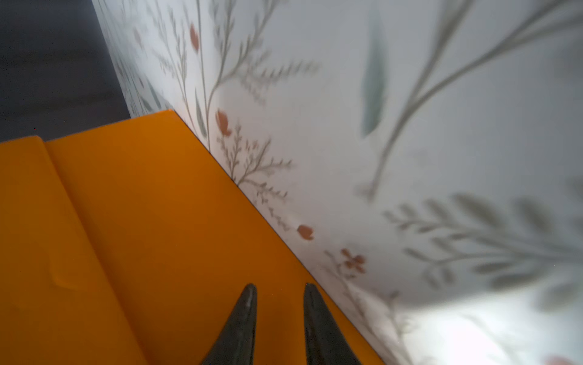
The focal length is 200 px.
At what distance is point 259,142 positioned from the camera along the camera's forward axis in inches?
4.06

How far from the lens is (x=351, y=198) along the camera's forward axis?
7.6 cm

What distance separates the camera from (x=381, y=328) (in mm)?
94

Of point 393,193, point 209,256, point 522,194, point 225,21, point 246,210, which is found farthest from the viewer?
point 246,210

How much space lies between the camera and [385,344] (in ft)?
0.316

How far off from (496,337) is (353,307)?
5.4 centimetres

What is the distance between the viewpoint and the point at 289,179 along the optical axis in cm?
9.8

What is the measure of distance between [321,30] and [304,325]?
0.345ft

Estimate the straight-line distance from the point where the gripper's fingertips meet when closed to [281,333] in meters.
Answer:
0.017

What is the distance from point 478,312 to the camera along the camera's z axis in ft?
0.197

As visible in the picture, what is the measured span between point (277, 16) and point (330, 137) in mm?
42

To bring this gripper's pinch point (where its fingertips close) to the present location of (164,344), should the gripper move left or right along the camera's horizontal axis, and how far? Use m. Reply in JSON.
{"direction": "left", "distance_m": 0.050}

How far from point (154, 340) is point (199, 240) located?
0.042m

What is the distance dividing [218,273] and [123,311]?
4.0cm

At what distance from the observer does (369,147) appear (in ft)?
0.210

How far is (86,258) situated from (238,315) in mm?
76

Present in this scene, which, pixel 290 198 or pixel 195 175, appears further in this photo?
pixel 195 175

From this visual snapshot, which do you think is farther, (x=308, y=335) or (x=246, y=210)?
(x=246, y=210)

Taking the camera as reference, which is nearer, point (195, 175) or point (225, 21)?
point (225, 21)

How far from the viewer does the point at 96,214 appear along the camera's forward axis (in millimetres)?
104

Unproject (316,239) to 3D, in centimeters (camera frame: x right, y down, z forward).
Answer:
(1.6, 2.8, 10.2)

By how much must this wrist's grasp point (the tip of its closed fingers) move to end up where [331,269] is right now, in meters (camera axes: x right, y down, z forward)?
(0.023, -0.008, 0.008)

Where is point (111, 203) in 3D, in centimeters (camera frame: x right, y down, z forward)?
(-9.2, 1.2, 10.9)

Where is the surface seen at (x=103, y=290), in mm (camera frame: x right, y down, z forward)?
(-77, 45, 88)

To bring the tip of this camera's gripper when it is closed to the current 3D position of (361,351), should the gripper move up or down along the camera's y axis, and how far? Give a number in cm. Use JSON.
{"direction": "down", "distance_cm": 3.1}

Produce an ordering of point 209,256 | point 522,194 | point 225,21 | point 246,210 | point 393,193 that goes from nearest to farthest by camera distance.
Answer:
point 522,194 → point 393,193 → point 225,21 → point 209,256 → point 246,210

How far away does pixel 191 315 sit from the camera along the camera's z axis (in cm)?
9.2
